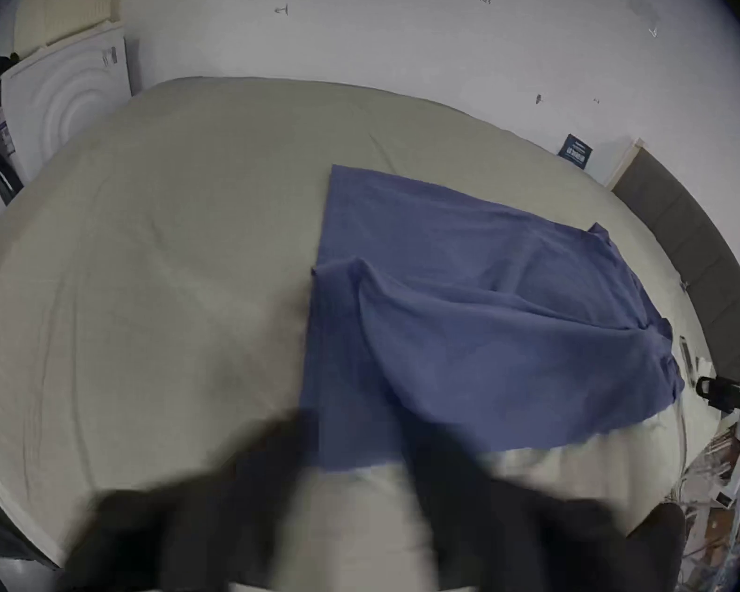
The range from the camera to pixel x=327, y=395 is 16 cm.
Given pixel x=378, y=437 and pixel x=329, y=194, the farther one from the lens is pixel x=329, y=194.
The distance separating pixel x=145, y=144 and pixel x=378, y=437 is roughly 53 cm.
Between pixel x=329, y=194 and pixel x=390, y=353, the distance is 19 cm.
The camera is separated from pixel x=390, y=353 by 17 cm.
